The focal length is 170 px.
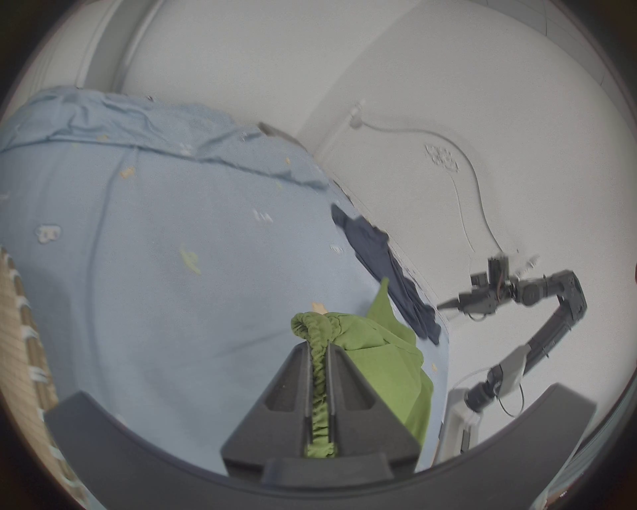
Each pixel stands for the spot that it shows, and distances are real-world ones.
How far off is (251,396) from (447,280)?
944mm

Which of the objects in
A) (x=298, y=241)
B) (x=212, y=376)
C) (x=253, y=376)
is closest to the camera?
(x=212, y=376)

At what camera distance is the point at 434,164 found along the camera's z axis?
29.05 inches

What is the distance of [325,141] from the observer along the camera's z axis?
3.890 feet

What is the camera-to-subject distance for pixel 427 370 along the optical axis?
0.38 m

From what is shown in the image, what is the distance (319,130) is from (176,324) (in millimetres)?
1640

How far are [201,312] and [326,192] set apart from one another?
2.556ft

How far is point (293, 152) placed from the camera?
0.68 m

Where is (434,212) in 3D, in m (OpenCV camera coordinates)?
(0.595, -0.219, 0.766)

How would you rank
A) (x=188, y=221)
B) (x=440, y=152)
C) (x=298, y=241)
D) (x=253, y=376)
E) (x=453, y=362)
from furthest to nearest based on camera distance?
1. (x=440, y=152)
2. (x=453, y=362)
3. (x=298, y=241)
4. (x=188, y=221)
5. (x=253, y=376)

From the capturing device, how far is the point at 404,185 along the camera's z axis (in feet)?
2.79

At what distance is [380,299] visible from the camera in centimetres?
37.8

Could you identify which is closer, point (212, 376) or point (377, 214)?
point (212, 376)

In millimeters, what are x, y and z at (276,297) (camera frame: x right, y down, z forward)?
(-67, 68, 265)

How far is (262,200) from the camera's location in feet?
1.41

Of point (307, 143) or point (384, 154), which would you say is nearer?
point (384, 154)

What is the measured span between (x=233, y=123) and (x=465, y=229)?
111.8 centimetres

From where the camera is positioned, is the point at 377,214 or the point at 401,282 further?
the point at 377,214

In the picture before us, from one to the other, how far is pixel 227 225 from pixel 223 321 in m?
0.18

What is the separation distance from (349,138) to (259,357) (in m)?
1.30

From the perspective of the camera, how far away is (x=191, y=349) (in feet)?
0.47

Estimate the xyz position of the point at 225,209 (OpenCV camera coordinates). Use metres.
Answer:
(-0.189, -0.094, 0.319)

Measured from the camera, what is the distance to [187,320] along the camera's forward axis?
0.527 ft
